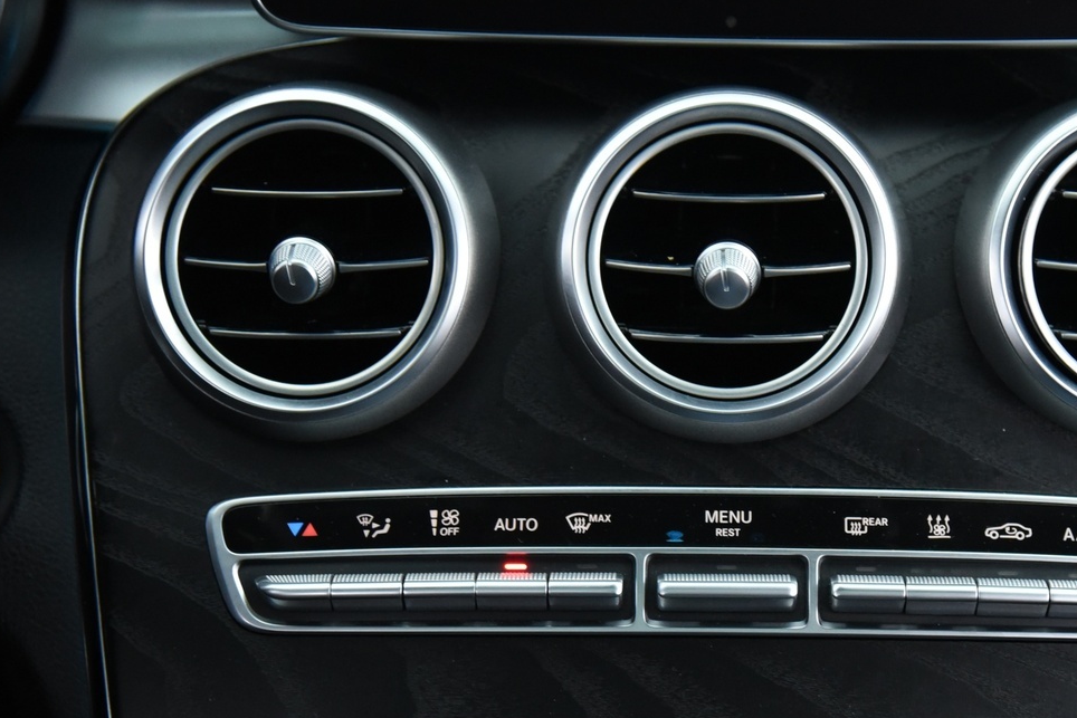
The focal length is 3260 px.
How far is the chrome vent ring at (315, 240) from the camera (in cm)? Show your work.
Edges: (133, 261), (497, 261)
True span: about 8.3 cm
Span in the image = 497 - 133 = 364 px
Depth = focal length * true span / span in the image = 3260 * 8.3 / 364 = 74.3 cm
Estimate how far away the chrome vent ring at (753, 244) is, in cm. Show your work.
Edges: (556, 266), (906, 266)
True span: about 8.0 cm
Span in the image = 906 - 556 = 350 px
Depth = focal length * true span / span in the image = 3260 * 8.0 / 350 = 74.5 cm
